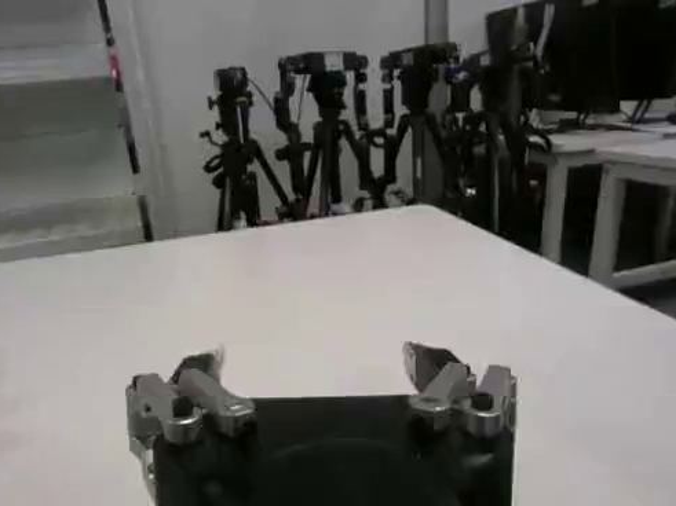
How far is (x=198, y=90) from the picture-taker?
1.501m

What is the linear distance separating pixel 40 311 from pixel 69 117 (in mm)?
989

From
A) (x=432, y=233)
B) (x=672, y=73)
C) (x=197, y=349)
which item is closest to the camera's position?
(x=197, y=349)

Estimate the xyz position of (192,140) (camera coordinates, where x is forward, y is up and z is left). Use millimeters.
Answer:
(1528, 381, 499)

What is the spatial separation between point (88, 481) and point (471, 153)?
1.365m

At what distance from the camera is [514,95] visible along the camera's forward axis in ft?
4.634

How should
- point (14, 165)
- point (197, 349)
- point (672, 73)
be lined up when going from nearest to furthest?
point (197, 349) < point (14, 165) < point (672, 73)

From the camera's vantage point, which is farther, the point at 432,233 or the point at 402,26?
the point at 402,26

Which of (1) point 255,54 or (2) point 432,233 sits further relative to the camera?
(1) point 255,54

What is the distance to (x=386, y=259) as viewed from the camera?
553 mm

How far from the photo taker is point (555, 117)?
178.9 centimetres

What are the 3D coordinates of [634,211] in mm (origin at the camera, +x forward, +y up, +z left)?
(1967, 173, -1224)

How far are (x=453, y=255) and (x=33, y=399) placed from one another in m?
0.445

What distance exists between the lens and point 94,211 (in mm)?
1189

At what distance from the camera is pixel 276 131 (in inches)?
63.00

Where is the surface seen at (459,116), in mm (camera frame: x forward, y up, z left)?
(1354, 396, -348)

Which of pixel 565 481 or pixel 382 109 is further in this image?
pixel 382 109

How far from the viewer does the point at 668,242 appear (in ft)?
6.395

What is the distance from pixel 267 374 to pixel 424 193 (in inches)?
43.54

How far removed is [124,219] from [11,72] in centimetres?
38.3

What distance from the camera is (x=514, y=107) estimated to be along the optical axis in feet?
4.647

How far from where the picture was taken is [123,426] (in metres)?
0.290

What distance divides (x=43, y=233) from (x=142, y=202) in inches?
13.19
